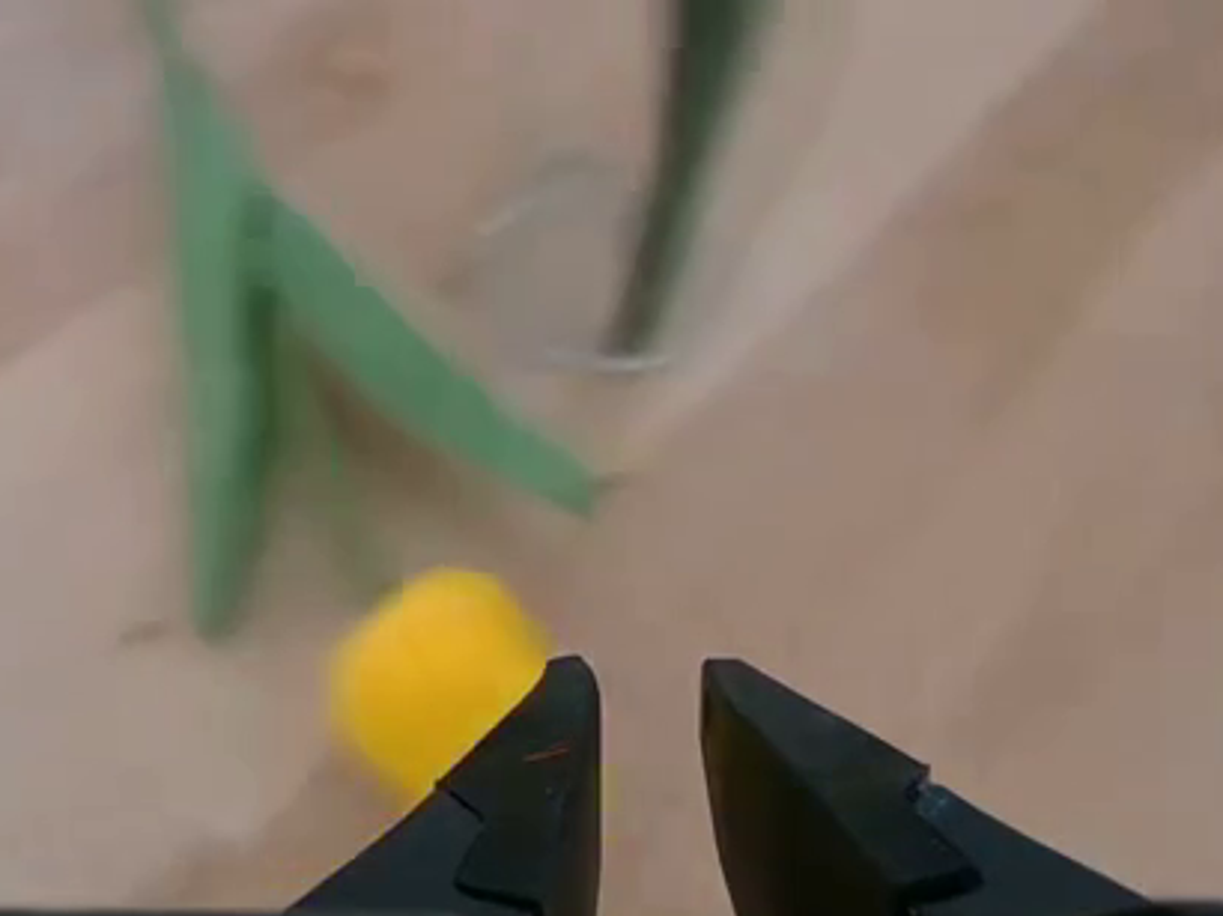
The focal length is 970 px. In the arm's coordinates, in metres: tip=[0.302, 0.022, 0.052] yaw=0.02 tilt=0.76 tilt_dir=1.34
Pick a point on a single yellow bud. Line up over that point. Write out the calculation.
Single yellow bud: at (436, 672)
Spot straight below the gripper: (534, 788)
Gap right in the image ≈ -0.020 m
Gap up in the image ≈ 0.012 m
Image right, in the arm's axes = (cos(yaw), sin(yaw)) = (cos(0.02), sin(0.02)) = (1.000, 0.020)
Image up, in the arm's axes = (-sin(yaw), cos(yaw)) = (-0.020, 1.000)
Move = gap right · image right + gap up · image up = -0.020 · (1.000, 0.020) + 0.012 · (-0.020, 1.000) = (-0.020, 0.012) m
New position = tip + move = (0.302, 0.022) + (-0.020, 0.012) = (0.282, 0.034) m
Distance to move = √((-0.020)² + 0.012²) = 0.023 m
Lined up before moving (within 0.02 m)? 0.023 ≥ 0.02, so no
